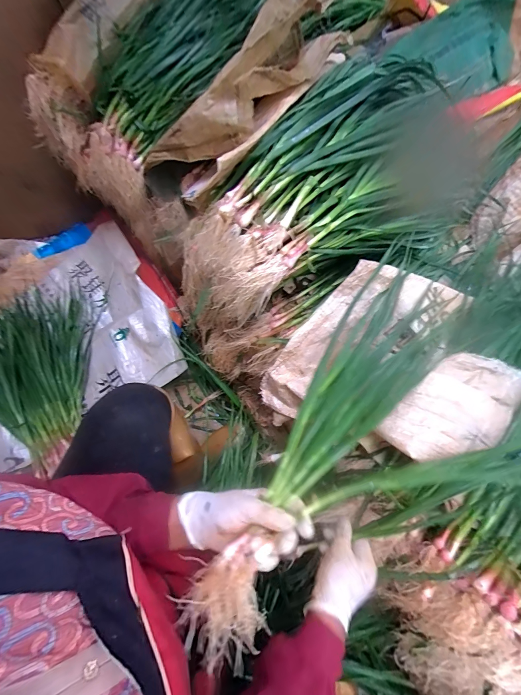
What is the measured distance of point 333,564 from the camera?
0.39m

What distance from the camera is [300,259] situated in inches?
19.21

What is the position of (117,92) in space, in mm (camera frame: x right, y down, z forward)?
(-295, -526, 603)

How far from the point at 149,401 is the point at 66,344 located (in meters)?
0.65

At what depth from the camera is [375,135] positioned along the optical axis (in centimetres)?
51.3

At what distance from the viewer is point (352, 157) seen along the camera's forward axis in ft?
1.67

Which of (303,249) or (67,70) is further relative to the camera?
(67,70)

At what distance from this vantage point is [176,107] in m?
0.65

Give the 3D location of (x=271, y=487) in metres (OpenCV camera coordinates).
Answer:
(0.013, 0.168, 0.350)

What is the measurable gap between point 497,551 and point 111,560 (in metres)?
0.49

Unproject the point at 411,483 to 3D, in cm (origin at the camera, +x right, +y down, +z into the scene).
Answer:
(18.0, 16.2, 34.7)

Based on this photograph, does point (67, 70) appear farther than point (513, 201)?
No

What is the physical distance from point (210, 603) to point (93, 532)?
5.38 inches

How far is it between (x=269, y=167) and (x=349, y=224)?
0.17 metres

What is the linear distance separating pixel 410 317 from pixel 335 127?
36.5cm

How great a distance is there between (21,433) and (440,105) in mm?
1173

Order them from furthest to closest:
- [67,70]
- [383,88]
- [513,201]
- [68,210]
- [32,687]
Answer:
[68,210] > [513,201] > [67,70] > [383,88] > [32,687]

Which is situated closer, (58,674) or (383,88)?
(58,674)

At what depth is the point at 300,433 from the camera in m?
0.38

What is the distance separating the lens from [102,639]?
0.20m

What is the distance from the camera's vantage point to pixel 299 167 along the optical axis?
1.592 ft

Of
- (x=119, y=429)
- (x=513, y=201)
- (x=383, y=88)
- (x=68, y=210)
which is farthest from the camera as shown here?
(x=68, y=210)

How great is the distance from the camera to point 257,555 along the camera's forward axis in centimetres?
29.8
